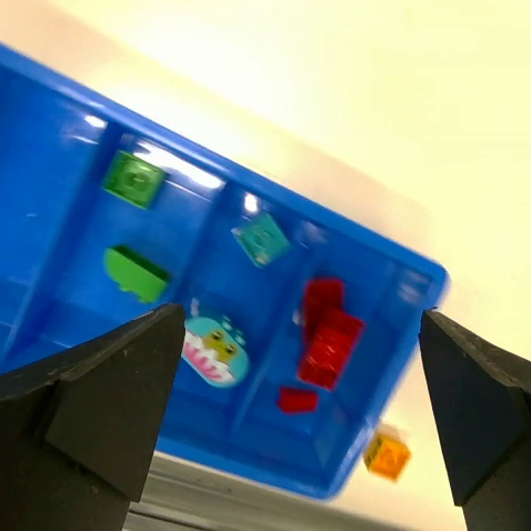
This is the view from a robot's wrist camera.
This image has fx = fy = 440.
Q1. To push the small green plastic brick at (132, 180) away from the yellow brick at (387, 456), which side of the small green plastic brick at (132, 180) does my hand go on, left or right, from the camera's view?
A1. right

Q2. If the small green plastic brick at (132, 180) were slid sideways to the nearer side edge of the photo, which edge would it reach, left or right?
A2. left

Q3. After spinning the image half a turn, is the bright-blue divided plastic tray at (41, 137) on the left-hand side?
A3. no

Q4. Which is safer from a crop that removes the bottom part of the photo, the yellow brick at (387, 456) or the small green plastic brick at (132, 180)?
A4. the small green plastic brick

